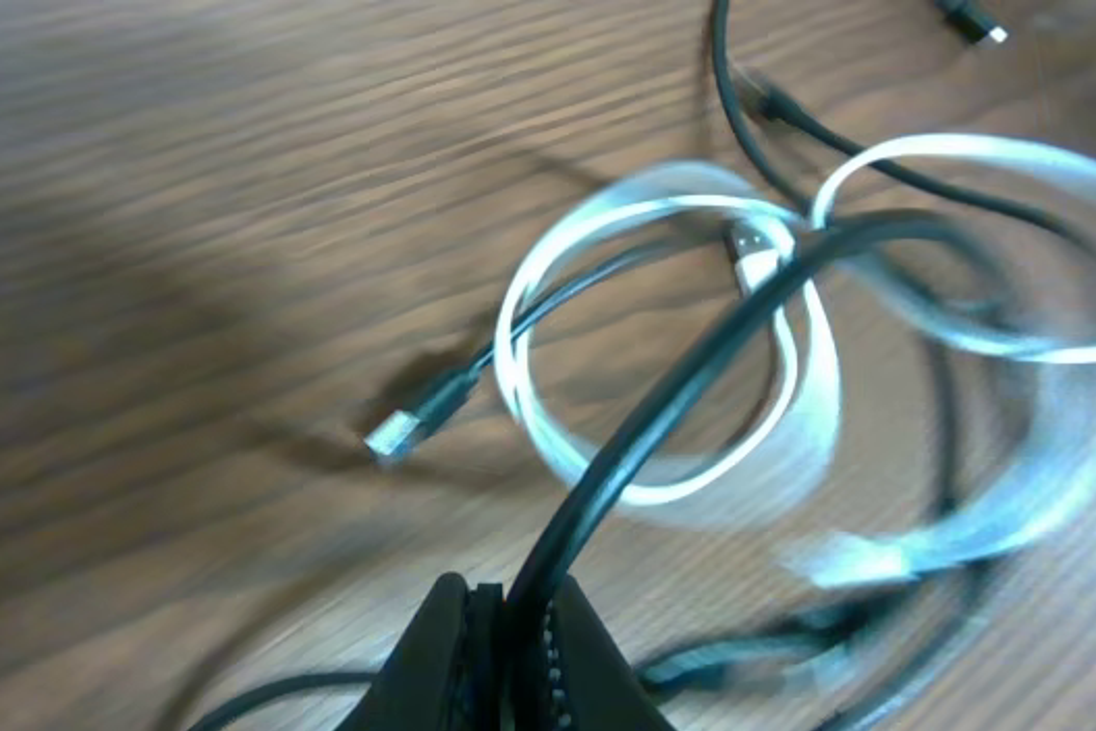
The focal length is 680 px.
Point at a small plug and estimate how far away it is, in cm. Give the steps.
Location: (412, 424)
Endpoints: (375, 455), (473, 371)
Size in pixels = sqrt((473 - 375)^2 + (455 - 371)^2) = 129 px
True size ≈ 3.6 cm
Distance from the camera = focal length * true size / size in pixels = 680 * 3.6 / 129 = 19.0 cm
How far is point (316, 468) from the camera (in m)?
0.17
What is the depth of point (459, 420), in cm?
18.9
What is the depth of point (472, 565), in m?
0.18
